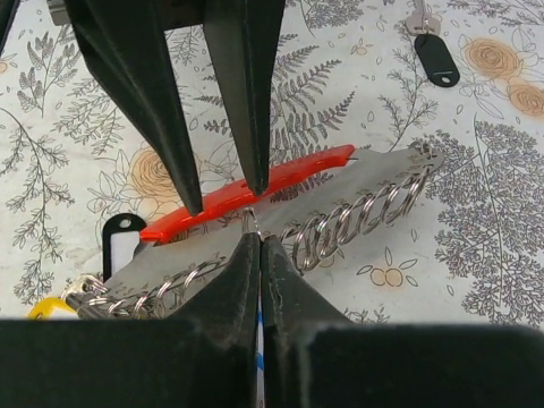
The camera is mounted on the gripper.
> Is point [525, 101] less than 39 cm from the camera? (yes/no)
yes
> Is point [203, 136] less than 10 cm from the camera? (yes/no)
no
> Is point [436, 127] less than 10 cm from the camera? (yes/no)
no
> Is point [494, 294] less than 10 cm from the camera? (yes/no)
no
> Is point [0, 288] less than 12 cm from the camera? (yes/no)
no
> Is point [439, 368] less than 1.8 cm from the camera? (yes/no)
no
